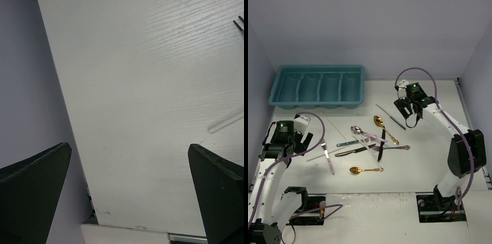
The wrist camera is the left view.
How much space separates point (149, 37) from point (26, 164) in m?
0.230

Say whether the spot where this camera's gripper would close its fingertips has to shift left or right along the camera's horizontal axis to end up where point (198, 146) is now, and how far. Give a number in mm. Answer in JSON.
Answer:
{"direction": "right", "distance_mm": 46}

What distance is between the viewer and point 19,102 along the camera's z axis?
333mm

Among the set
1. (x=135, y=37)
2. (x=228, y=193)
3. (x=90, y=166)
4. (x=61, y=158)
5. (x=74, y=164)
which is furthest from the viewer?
(x=74, y=164)

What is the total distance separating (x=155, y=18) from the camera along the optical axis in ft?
0.849

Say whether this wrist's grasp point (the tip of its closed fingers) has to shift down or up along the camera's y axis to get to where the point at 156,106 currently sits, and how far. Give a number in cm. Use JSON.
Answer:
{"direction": "up", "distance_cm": 4.1}

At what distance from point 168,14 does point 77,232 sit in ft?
1.351

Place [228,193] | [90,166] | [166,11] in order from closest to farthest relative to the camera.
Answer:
1. [228,193]
2. [166,11]
3. [90,166]

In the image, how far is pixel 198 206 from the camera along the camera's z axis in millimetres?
278

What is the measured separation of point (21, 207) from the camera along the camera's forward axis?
0.297ft

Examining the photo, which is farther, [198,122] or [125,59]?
[125,59]

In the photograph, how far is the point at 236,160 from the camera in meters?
0.240

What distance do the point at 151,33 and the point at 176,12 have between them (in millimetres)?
40

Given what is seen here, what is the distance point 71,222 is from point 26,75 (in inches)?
11.12

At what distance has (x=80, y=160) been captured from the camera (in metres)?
0.377

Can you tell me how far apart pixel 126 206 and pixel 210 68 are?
0.852 ft

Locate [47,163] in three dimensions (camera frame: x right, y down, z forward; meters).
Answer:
(-0.042, 0.024, 0.116)

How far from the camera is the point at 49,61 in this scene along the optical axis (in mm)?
388

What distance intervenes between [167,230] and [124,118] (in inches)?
7.65

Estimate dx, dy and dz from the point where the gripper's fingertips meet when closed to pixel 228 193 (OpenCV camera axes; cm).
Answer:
(4.1, 1.2, -6.6)

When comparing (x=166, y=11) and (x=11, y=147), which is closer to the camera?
(x=166, y=11)

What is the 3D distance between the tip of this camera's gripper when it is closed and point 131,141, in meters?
0.164

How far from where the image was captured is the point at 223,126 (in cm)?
24.1

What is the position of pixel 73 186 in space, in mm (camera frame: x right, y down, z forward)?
(-96, 126, 394)

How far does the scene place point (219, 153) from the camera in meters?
0.249

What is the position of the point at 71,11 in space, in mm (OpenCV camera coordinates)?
(-80, -176, 323)

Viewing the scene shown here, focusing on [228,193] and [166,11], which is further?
[166,11]
